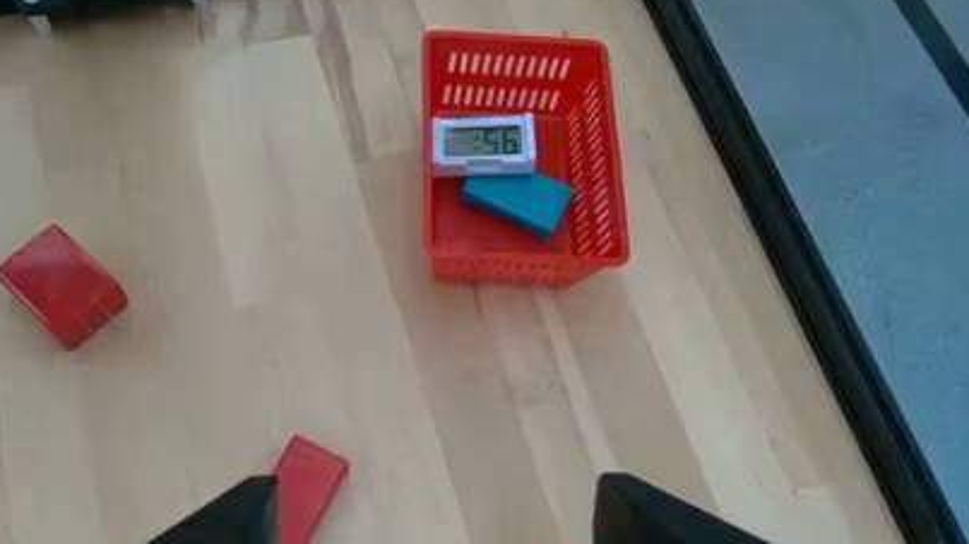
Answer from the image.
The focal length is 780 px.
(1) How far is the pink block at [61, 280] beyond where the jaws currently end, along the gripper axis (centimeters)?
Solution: The pink block at [61, 280]: 32.7 cm.
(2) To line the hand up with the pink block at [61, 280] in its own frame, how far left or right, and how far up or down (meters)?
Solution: It's 0.185 m left and 0.047 m down in the gripper's frame.
